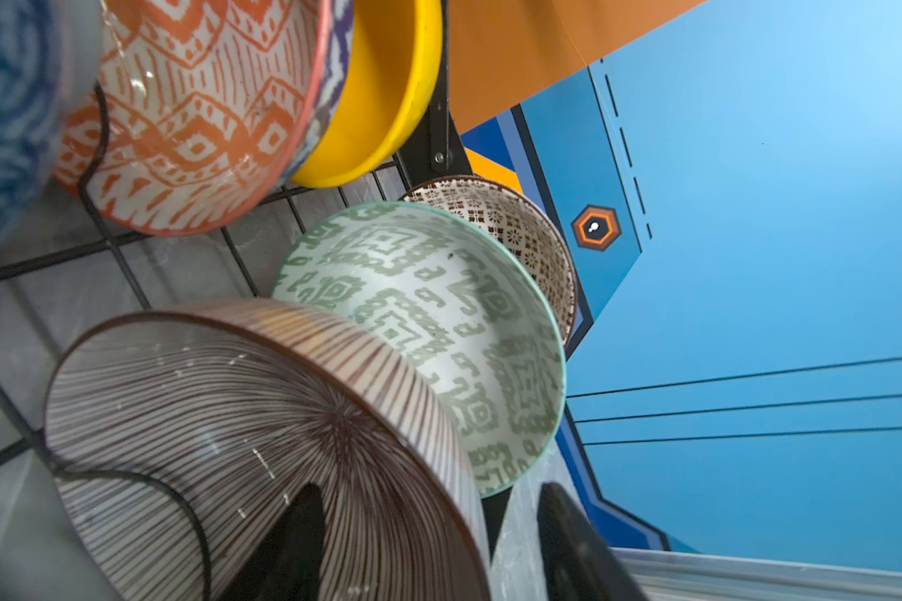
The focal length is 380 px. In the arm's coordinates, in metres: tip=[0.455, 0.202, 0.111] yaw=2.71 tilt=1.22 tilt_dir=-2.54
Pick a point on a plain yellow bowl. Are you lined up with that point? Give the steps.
Plain yellow bowl: pixel (393, 70)
Spot straight below the gripper: (247, 500)
Offset right in the picture ≈ -0.024 m (as if seen from straight overhead; perspective puts the point's pixel right of the landing spot)
Offset up in the picture ≈ 0.128 m
Picture right, in the arm's axes = (cos(yaw), sin(yaw)) = (cos(2.71), sin(2.71)) = (-0.908, 0.418)
Picture up, in the arm's axes = (-sin(yaw), cos(yaw)) = (-0.418, -0.908)
Move = offset right × picture right + offset up × picture up = -0.024 × (-0.908, 0.418) + 0.128 × (-0.418, -0.908) = (-0.032, -0.126) m
New position = tip + move = (0.455, 0.202) + (-0.032, -0.126) = (0.423, 0.076) m
Length of the move = √((-0.032)² + (-0.126)²) = 0.130 m
Lined up (within 0.02 m)? 0.130 ≥ 0.02, so no
